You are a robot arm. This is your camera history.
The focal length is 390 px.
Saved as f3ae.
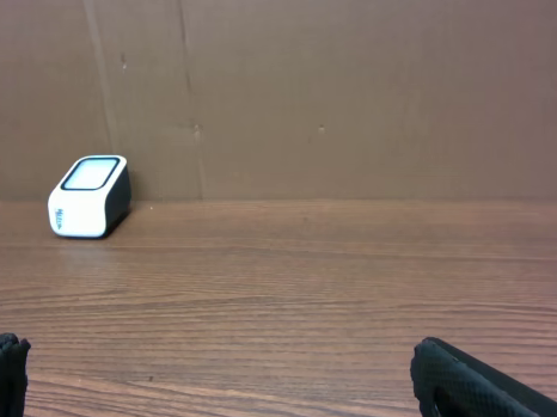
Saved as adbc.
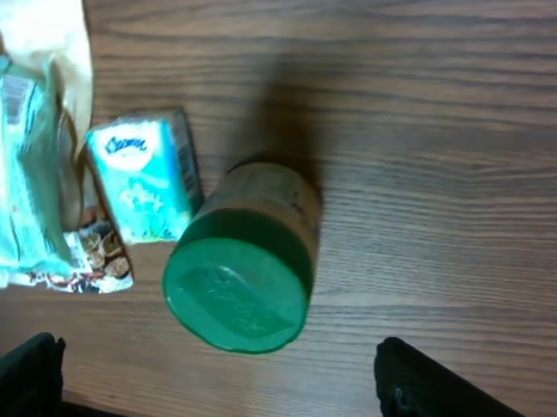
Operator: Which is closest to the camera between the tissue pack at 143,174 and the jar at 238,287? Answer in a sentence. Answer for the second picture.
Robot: In the depth comparison of the tissue pack at 143,174 and the jar at 238,287, the closer one is the jar.
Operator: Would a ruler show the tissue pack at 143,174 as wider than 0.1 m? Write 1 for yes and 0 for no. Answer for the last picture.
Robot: 0
